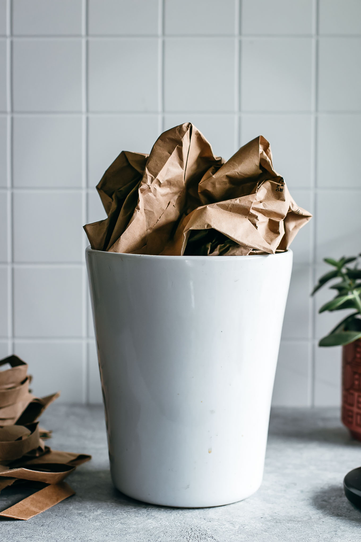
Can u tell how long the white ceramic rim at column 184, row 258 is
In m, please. 0.213 meters
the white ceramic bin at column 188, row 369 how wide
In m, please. 0.187 meters
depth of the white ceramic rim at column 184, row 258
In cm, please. 79.1 centimeters
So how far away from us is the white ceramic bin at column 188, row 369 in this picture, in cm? 82.0 centimeters
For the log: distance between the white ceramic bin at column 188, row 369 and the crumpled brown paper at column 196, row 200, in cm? 18.8 centimeters
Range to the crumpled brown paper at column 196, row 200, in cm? 86.2 centimeters
